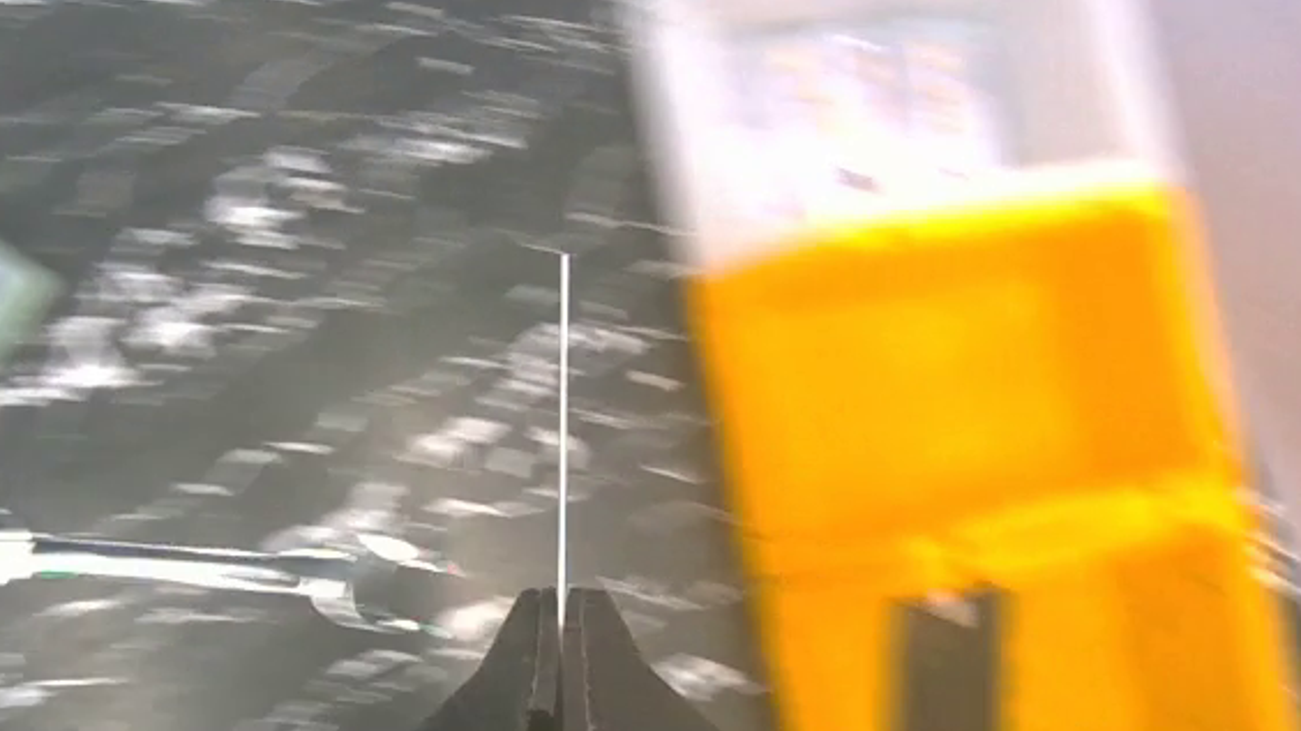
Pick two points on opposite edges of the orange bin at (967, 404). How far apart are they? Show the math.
True size ≈ 18.6 cm
Edges: (756, 593), (1244, 482)
Size in pixels = sqrt((1244 - 756)^2 + (593 - 482)^2) = 500 px
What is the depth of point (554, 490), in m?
0.404
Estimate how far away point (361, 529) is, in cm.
38.9
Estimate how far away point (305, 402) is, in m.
0.390
